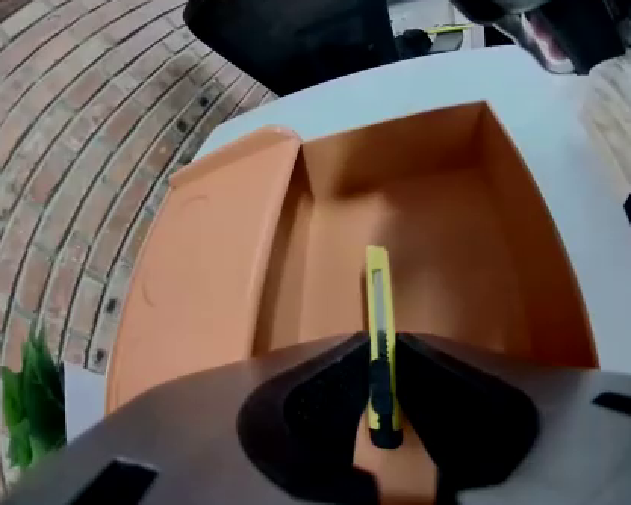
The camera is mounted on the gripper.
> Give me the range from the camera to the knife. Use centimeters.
around 11.5 centimetres
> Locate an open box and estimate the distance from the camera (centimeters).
(x=428, y=204), 14.0 centimetres
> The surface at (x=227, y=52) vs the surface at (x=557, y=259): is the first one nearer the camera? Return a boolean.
false
